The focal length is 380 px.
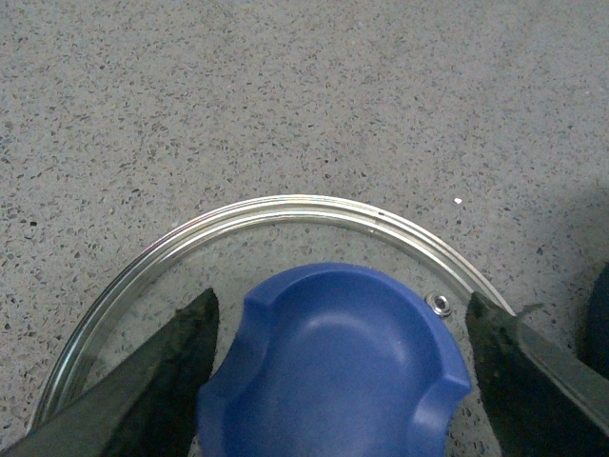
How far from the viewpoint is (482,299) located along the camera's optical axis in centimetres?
9.4

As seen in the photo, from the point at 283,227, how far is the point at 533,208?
0.416 feet

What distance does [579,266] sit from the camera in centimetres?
17.3

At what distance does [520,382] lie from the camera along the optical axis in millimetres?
78

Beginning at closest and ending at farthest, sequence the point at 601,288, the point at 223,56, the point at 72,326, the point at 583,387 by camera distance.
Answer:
1. the point at 583,387
2. the point at 72,326
3. the point at 601,288
4. the point at 223,56

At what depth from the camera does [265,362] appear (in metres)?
0.086

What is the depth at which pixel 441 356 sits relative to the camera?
0.281ft

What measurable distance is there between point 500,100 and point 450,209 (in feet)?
0.341

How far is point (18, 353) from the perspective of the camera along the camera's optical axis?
125 millimetres

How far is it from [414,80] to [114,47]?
17.8cm

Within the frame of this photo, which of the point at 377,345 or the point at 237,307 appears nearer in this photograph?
the point at 377,345

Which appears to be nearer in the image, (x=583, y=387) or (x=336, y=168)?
(x=583, y=387)

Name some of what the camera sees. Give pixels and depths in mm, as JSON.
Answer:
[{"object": "lid knob", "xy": [334, 382], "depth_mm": 90}]

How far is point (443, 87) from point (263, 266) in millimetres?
168

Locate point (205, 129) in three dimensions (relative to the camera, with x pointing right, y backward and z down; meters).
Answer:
(-0.049, -0.189, -0.053)

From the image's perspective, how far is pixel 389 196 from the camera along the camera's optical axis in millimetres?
181

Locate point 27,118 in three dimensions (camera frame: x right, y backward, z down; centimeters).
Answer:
(-13.2, -18.0, -5.5)

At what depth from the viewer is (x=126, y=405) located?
0.203 ft
